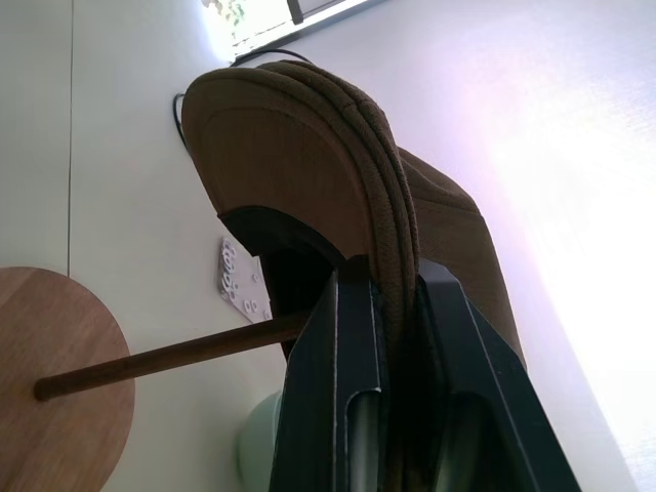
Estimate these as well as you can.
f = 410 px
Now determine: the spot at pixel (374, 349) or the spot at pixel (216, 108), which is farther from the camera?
the spot at pixel (216, 108)

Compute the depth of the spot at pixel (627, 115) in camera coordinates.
approx. 0.719m

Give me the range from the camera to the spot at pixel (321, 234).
approx. 0.127m

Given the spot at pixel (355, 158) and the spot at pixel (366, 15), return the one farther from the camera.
the spot at pixel (366, 15)

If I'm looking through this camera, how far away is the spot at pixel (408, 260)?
approx. 0.076m

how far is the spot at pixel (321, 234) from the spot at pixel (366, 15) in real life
approx. 0.944m

